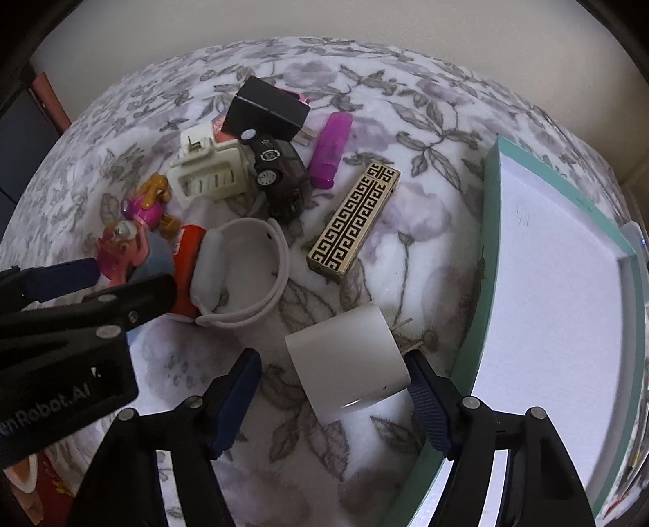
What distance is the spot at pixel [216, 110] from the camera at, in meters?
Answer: It's roughly 0.207 meters from the lens.
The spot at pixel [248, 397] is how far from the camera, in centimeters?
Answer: Somewhere near 9.2 centimeters.
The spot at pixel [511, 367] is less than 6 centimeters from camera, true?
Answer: no
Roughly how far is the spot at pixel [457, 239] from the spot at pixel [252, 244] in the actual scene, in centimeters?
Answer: ~12.5 centimeters
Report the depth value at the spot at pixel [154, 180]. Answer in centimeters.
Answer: Looks like 14.5 centimeters.
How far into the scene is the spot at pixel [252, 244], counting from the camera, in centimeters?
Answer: 14.3 centimeters.
